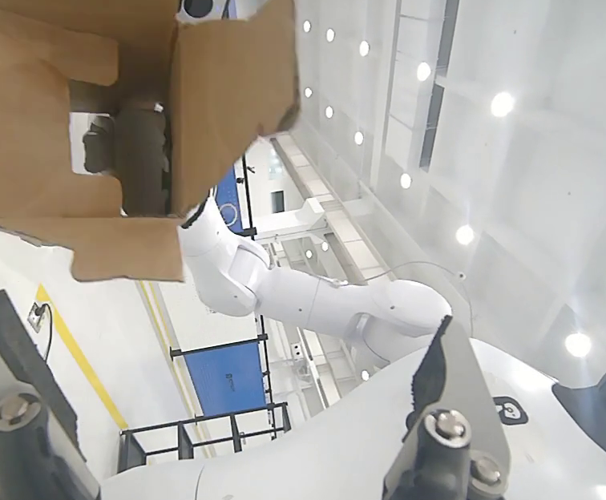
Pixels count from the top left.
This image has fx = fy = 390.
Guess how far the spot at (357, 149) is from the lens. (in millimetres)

About 6759 millimetres

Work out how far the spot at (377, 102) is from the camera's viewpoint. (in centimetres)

About 619.1 centimetres

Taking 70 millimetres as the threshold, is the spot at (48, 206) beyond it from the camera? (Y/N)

Y

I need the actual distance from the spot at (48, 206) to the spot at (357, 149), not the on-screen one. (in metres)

About 6.888 metres

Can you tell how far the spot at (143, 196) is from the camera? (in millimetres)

About 194 millimetres

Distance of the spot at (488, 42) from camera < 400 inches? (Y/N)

Y

